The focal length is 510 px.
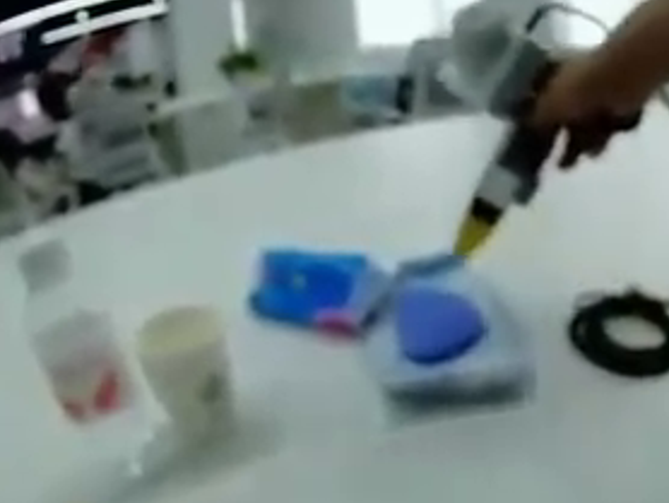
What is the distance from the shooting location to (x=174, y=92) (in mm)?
5617

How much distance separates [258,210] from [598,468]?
2.177 ft

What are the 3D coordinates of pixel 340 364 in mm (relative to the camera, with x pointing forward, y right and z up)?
(415, 4, -93)

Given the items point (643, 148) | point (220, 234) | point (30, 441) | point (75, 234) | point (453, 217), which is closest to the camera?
point (30, 441)

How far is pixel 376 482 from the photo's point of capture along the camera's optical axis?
11.54 inches

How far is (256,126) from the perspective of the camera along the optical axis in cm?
326.4

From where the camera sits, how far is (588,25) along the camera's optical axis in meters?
2.517

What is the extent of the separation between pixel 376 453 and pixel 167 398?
149mm

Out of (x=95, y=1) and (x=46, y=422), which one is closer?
(x=46, y=422)

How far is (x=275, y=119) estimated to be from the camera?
3259 millimetres

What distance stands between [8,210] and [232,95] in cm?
157.7

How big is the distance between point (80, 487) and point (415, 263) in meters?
0.377

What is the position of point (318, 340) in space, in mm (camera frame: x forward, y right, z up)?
(453, -14, -79)

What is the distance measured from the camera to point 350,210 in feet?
2.532

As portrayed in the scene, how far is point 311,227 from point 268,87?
273.0cm

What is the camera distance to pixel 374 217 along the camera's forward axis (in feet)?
2.384

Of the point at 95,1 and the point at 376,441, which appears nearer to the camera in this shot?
the point at 376,441

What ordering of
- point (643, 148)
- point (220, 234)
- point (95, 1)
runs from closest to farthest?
point (220, 234), point (643, 148), point (95, 1)

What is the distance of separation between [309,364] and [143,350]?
0.149 meters

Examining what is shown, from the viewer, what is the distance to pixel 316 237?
2.247 ft

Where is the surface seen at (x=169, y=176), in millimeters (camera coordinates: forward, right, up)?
(3155, -1053, 500)

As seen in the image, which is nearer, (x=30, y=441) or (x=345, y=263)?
(x=30, y=441)

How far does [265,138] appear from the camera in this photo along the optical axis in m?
3.288
